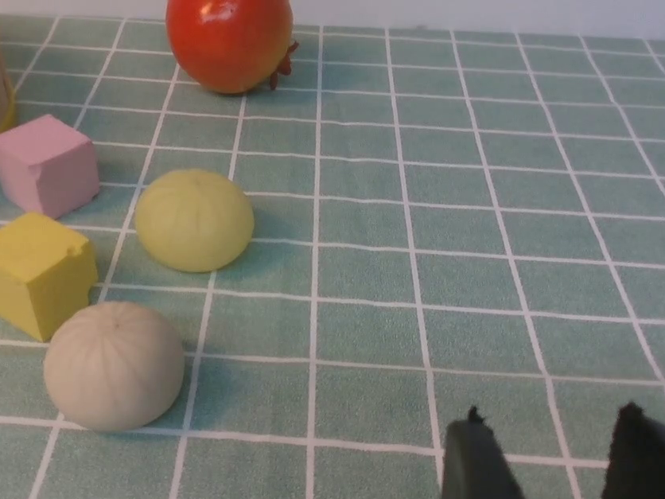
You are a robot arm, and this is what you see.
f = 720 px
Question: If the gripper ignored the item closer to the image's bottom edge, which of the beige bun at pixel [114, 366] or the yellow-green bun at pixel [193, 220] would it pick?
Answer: the yellow-green bun

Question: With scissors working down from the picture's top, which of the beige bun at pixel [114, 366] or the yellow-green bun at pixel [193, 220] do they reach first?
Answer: the yellow-green bun

